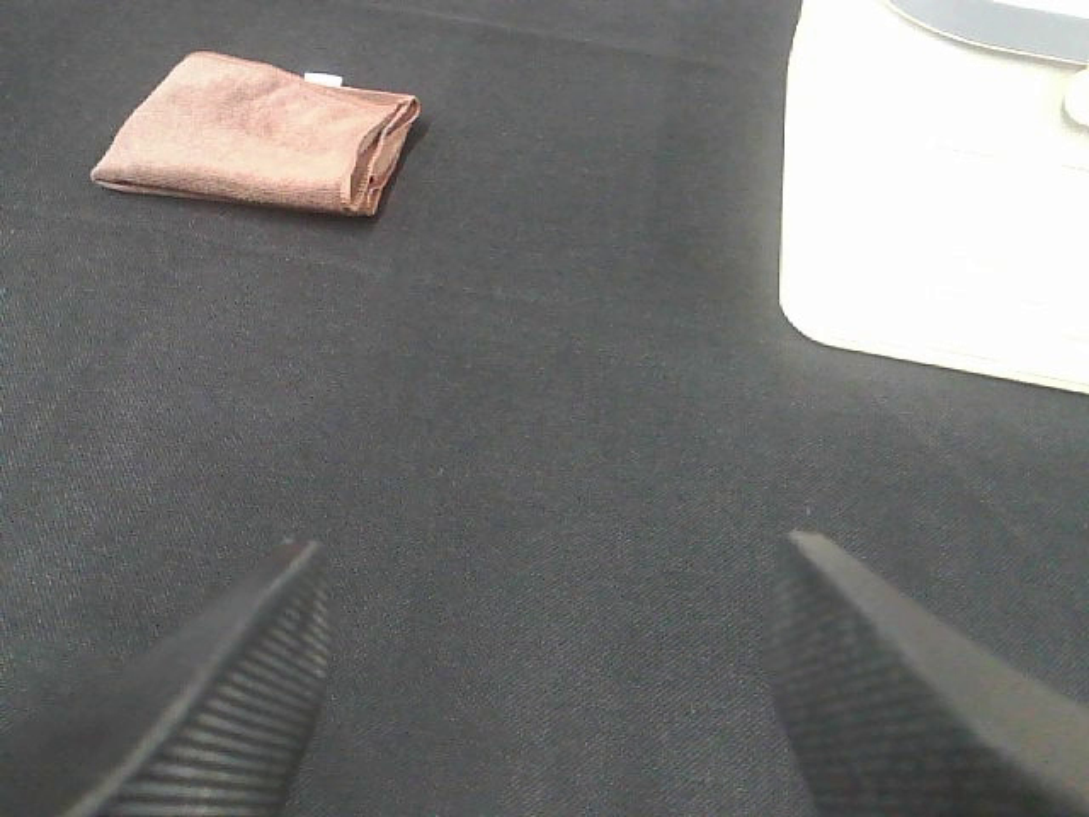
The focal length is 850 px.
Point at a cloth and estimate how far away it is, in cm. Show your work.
Location: (232, 128)
Opposite edges: (130, 118), (403, 146)
Apparent span = √((403 - 130)² + (146 - 118)²) = 274 px
Real span ≈ 17.7 cm
Distance = focal length · real span / apparent span = 850 · 17.7 / 274 = 54.9 cm
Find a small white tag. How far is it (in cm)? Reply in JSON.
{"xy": [315, 77], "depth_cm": 62.1}
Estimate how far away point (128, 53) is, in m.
0.632
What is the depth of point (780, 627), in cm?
11.6
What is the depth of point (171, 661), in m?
0.085
